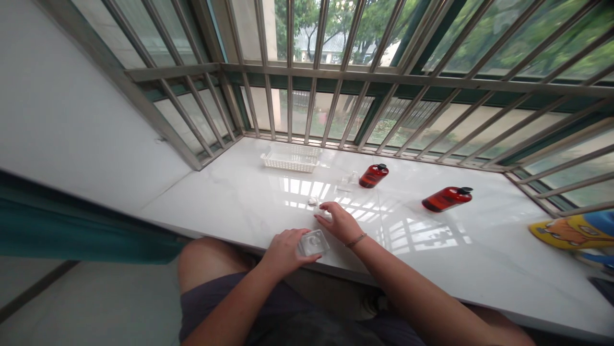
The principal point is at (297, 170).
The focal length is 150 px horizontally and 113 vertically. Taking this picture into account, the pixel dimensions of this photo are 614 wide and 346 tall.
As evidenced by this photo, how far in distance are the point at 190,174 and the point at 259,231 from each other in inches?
18.08

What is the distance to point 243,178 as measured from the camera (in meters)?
1.07

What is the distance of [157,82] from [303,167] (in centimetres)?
58.0

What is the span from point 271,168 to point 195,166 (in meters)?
0.33

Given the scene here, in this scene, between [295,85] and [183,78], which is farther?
[295,85]

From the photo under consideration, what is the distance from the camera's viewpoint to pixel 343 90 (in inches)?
24.81

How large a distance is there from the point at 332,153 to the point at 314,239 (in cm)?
64.3

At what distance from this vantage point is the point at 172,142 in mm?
539

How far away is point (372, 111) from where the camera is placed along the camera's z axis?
68.8 cm

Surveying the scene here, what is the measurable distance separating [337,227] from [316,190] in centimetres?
89.3

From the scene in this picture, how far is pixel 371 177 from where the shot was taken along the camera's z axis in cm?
59.3

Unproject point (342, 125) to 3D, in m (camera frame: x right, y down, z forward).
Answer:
(1.434, -1.926, 4.744)

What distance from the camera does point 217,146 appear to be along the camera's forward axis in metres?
0.80

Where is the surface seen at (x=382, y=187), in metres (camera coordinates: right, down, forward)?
(0.532, 0.136, 0.921)

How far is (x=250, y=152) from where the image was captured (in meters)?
1.02

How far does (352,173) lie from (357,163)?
0.43m

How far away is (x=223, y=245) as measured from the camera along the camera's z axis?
20.68 inches

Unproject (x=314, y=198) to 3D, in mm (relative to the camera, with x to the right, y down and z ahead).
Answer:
(63, 132, 535)

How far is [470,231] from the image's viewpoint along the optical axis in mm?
862
